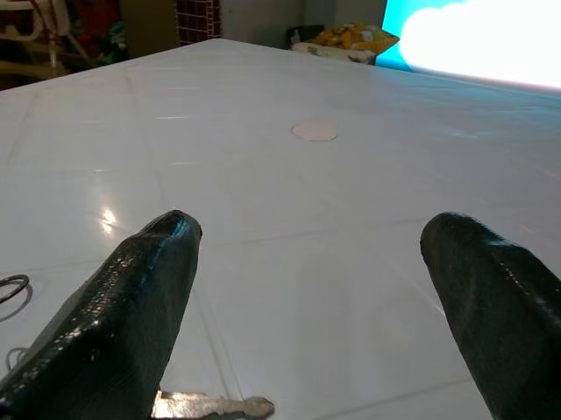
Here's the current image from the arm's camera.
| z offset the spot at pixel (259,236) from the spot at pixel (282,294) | 1.6 inches |
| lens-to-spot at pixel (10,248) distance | 8.3 inches |
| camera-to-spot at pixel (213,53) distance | 31.7 inches |
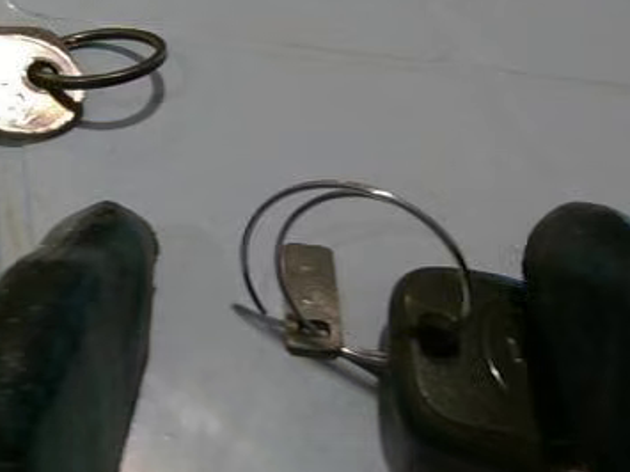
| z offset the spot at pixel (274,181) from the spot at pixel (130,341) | 1.4 inches |
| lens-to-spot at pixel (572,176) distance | 6.0 inches |
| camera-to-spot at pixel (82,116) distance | 5.1 inches |
